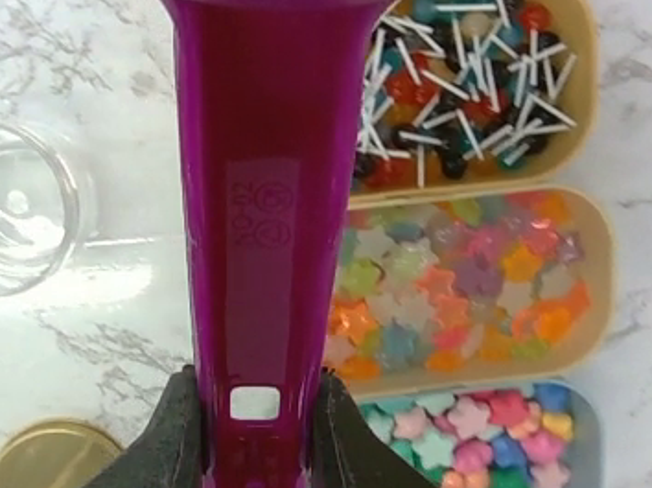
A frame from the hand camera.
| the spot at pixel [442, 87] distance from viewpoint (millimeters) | 376 |
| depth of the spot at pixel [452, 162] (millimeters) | 386 |
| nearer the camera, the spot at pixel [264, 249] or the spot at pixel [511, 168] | spot at pixel [264, 249] |
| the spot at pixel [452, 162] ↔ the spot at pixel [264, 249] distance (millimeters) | 301 |
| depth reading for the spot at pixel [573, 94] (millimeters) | 378 |
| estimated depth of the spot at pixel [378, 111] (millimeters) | 373 |
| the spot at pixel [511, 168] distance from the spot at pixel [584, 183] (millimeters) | 54 |
